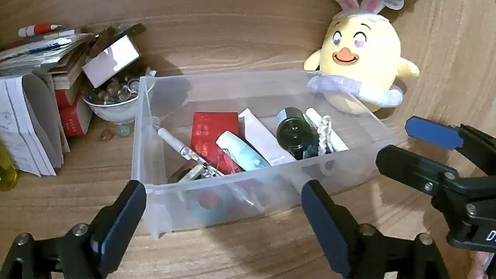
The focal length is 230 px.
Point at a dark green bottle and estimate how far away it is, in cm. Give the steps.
Location: (294, 133)
Opposite edges: (281, 147), (309, 124)
Apparent span = √((309 − 281)² + (147 − 124)²) = 36 px
True span ≈ 4.1 cm
Distance = focal length × true span / apparent span = 230 × 4.1 / 36 = 26.2 cm
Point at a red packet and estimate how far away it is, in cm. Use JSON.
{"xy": [213, 127], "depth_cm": 26.9}
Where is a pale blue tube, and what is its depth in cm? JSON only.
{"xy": [243, 155], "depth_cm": 23.6}
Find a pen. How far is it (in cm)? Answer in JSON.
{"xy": [176, 144], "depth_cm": 24.4}
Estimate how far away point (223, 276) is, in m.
0.159
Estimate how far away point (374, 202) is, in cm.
21.8
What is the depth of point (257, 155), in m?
0.242
